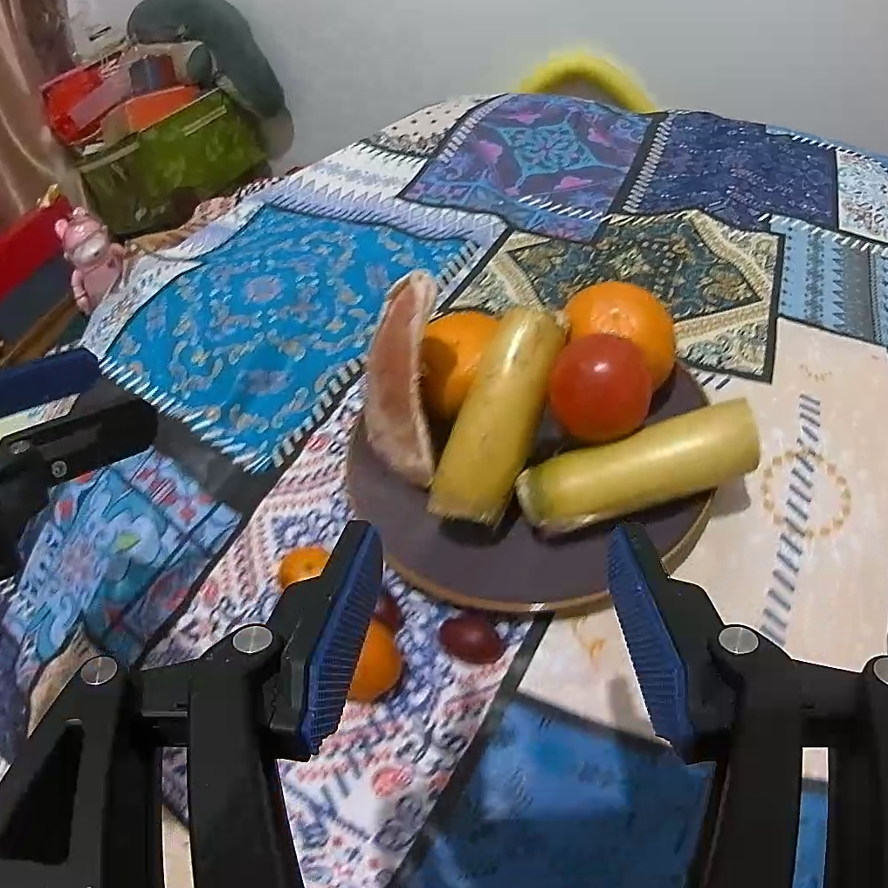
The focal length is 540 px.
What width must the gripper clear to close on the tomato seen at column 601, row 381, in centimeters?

4.6 cm.

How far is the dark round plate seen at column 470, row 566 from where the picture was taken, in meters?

0.239 m.

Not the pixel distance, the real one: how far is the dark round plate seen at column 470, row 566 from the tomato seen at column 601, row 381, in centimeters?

10.2 cm.

